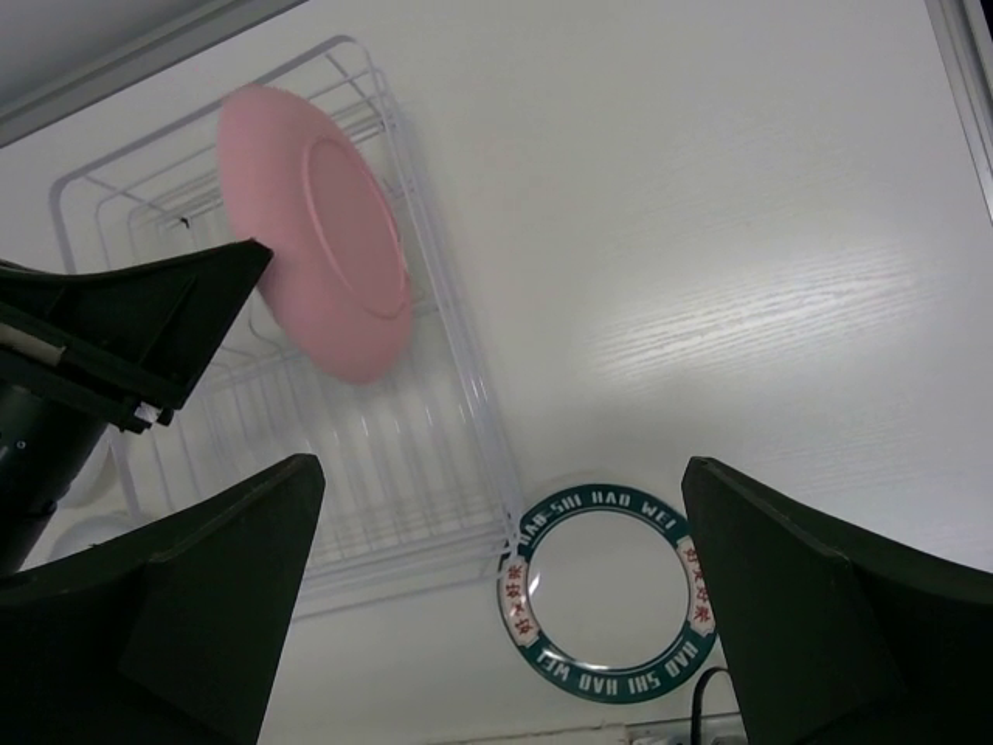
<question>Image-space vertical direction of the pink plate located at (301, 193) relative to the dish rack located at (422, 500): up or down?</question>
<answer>up</answer>
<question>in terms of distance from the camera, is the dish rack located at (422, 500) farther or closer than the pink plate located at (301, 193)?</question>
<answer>farther</answer>
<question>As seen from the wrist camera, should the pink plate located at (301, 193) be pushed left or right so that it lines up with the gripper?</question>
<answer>right</answer>
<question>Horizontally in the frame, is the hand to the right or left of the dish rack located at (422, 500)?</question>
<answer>right</answer>
